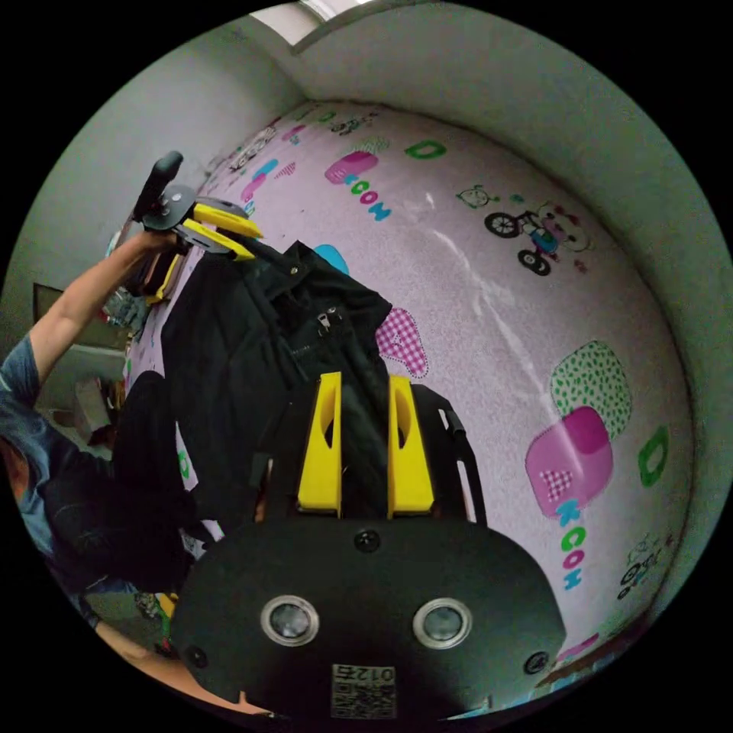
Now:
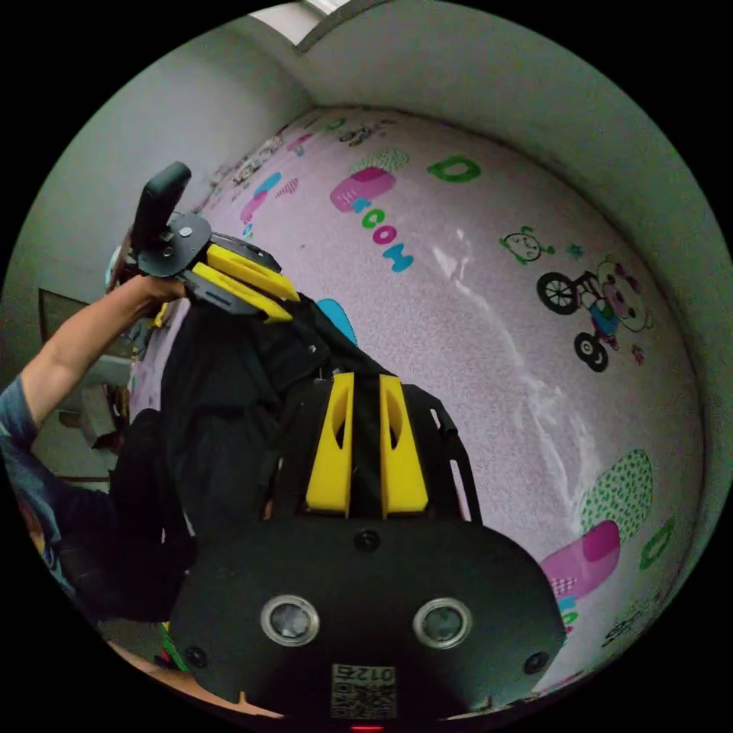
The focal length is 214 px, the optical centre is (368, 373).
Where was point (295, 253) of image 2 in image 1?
[294, 216]
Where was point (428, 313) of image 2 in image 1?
[402, 244]
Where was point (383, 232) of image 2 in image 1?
[368, 196]
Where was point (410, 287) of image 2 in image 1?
[388, 229]
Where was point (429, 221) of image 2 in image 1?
[403, 186]
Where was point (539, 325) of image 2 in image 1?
[487, 245]
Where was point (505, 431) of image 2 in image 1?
[468, 317]
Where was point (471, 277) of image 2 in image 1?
[434, 219]
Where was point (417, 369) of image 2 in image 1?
[395, 281]
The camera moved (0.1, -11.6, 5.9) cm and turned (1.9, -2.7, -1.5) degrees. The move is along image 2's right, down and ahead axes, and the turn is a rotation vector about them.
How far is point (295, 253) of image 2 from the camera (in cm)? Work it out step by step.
Same point in image 1: (294, 216)
Lens distortion: too large to triangulate
Depth by eye ≈ 34.7 cm
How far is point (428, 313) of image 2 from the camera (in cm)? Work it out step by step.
Same point in image 1: (402, 244)
Lens distortion: too large to triangulate
Depth by eye ≈ 23.4 cm
